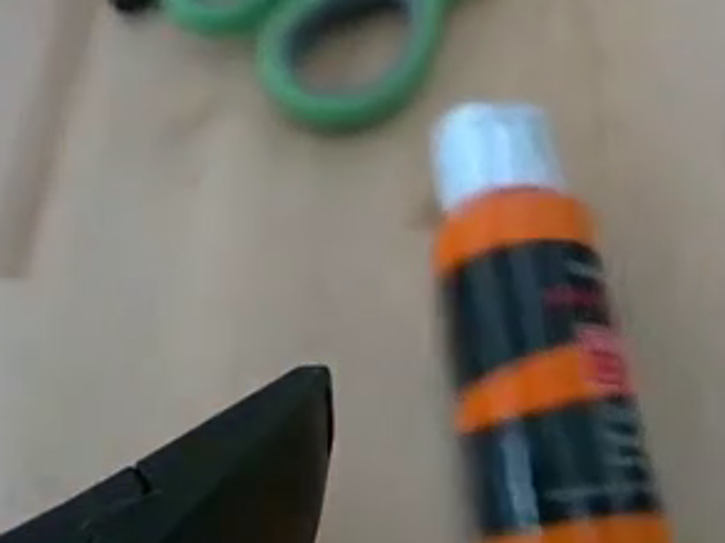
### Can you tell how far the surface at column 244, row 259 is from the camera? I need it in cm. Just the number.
18.7

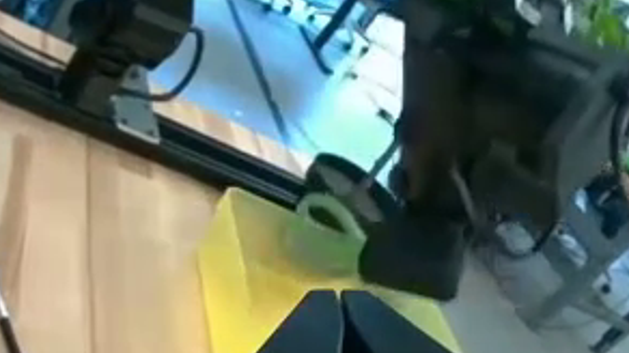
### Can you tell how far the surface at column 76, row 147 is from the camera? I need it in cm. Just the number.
67.5

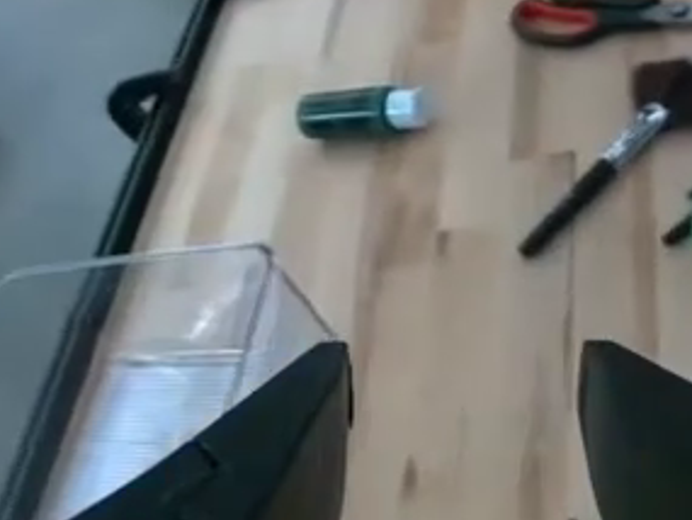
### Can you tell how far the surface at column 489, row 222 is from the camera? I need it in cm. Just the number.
46.8

